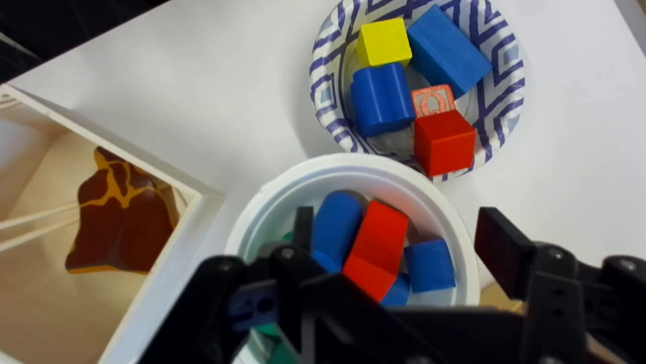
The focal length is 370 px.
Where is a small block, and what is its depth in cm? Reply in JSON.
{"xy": [434, 100], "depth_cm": 25.9}
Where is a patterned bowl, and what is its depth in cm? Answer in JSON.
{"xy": [506, 56], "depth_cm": 26.3}
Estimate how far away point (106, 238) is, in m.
0.235
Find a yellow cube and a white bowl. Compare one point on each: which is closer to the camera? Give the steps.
Yellow cube: pixel (384, 44), depth ≈ 25.3 cm
White bowl: pixel (353, 160), depth ≈ 22.0 cm
Depths: 22.0 < 25.3
Answer: white bowl
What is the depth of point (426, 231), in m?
0.233
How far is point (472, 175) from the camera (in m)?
0.289
